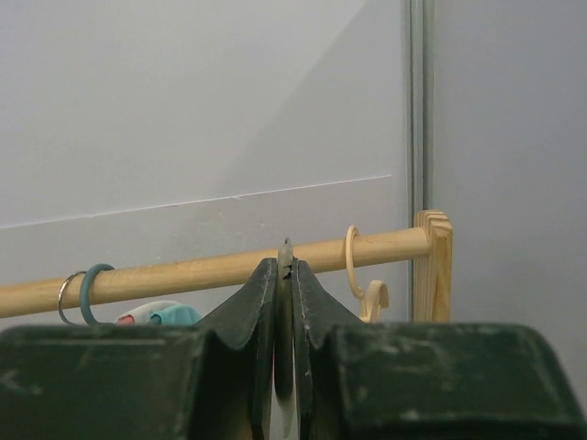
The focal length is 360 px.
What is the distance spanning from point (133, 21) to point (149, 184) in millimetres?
216

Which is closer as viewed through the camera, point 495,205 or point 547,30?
point 547,30

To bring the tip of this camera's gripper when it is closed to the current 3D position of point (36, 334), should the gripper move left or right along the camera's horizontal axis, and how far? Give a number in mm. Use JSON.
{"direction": "left", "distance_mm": 22}

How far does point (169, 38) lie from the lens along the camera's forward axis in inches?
19.05

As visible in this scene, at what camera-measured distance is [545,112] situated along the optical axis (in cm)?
38.0

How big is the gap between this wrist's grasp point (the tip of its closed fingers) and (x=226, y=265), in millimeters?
167

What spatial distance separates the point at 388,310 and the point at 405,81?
401 mm

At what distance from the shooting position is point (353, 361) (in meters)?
0.032

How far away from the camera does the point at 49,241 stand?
0.510 meters

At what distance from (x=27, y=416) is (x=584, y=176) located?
1.496 ft

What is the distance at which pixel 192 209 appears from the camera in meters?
0.544

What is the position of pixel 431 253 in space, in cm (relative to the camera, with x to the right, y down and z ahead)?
(12.7, 2.6, 31.9)

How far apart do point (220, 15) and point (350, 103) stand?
8.86 inches

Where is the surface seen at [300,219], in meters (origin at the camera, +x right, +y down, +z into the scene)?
(0.019, -0.007, 0.585)

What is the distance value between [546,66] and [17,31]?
2.018ft

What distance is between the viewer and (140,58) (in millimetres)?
482

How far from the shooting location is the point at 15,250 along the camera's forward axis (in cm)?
50.3

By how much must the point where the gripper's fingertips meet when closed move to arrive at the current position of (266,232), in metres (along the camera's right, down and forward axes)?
(-0.033, -0.005, 0.428)

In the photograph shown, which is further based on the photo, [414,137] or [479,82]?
[414,137]

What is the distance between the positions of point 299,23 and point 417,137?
0.252 m

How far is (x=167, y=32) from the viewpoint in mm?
481

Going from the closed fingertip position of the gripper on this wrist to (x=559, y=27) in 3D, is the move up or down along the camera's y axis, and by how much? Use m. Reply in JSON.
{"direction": "up", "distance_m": 0.211}

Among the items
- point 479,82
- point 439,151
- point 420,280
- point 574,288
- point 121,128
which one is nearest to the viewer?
point 420,280

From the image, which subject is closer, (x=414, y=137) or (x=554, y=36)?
(x=554, y=36)

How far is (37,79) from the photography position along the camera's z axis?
462 mm

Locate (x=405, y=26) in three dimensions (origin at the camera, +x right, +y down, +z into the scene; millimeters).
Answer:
(179, -302, 544)

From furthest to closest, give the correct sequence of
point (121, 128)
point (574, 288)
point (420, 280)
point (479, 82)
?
1. point (121, 128)
2. point (479, 82)
3. point (574, 288)
4. point (420, 280)
